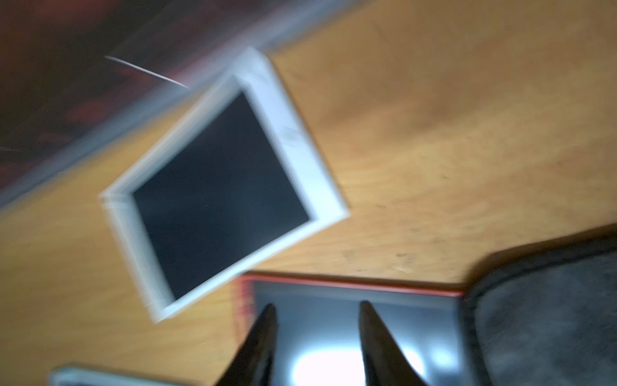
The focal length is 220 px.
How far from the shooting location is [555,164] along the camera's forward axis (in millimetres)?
137

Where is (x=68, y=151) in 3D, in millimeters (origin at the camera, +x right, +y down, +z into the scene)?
(-327, -52, 294)

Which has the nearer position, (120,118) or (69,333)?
(120,118)

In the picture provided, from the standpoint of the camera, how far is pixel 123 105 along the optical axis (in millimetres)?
254

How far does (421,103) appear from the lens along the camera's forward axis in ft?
0.52

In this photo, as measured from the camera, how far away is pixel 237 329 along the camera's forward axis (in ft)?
0.72

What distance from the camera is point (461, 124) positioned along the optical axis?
0.497 ft

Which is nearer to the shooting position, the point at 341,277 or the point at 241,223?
the point at 341,277

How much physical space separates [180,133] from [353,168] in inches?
7.30

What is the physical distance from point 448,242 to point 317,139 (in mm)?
125

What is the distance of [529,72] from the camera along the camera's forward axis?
0.14m

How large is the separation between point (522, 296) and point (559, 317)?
0.061 feet

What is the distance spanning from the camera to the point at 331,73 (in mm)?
179

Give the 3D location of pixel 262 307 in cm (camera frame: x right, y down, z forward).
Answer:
(-4.4, 10.4, 20.9)

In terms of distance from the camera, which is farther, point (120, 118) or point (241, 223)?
point (120, 118)

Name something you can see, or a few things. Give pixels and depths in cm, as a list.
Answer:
- grey cloth (548, 317): 13.1 cm
- red-framed tablet (418, 310): 16.6 cm
- white tablet (217, 187): 21.8 cm

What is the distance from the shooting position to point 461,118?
0.15 m

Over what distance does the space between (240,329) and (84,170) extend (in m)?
0.28
